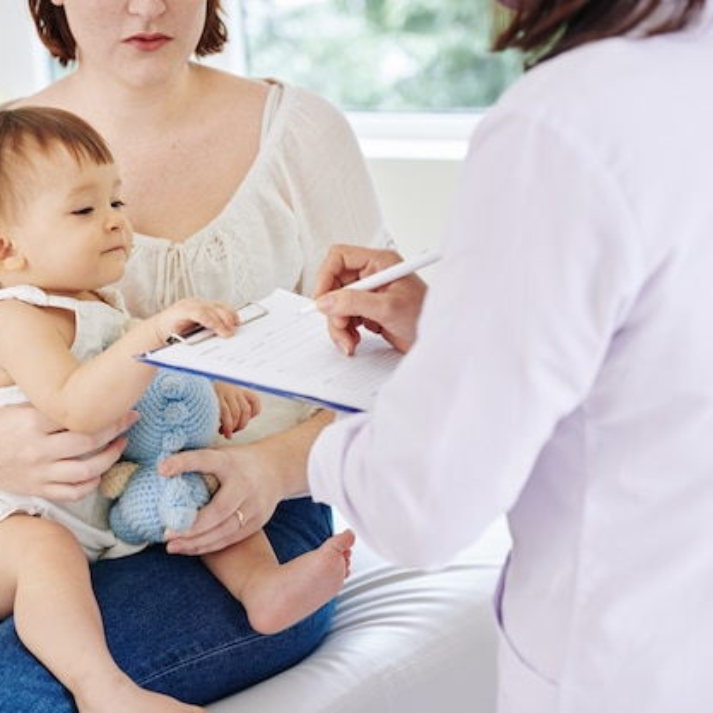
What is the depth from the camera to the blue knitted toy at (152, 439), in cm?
147.6
